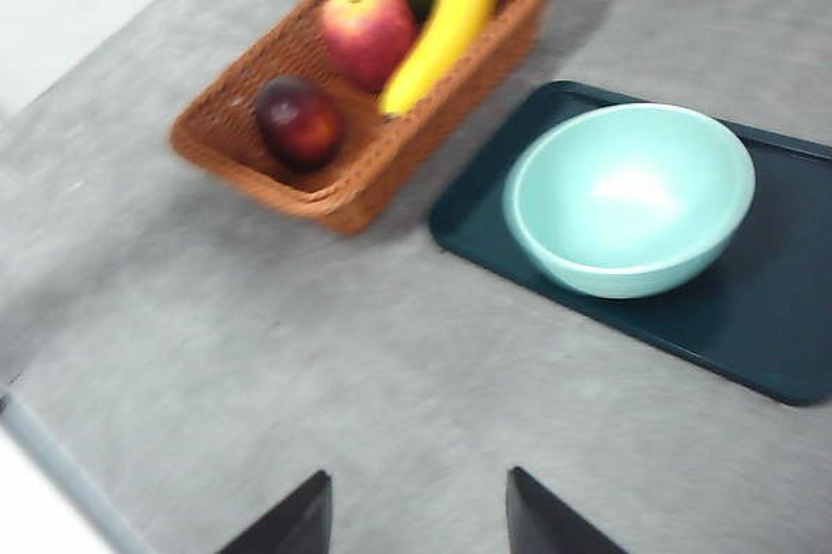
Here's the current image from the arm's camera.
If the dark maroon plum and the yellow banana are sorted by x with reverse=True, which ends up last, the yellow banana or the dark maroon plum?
the dark maroon plum
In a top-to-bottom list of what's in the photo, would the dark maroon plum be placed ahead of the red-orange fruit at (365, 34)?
no
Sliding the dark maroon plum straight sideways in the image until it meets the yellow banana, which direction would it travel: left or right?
right
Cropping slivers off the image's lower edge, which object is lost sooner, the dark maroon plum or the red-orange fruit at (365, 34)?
the dark maroon plum
